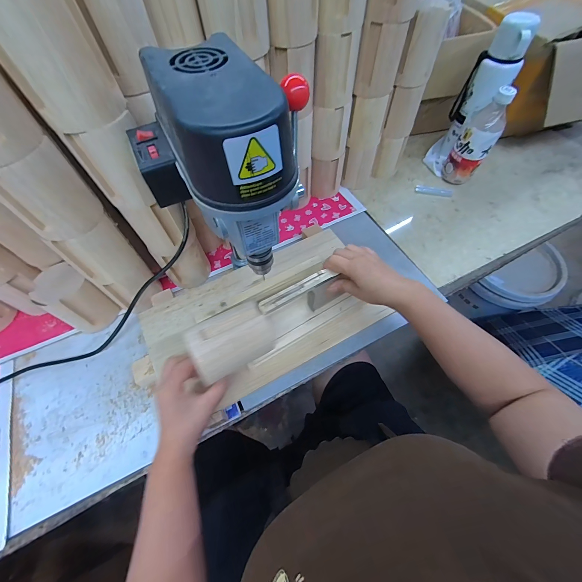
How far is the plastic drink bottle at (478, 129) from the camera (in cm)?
56.9
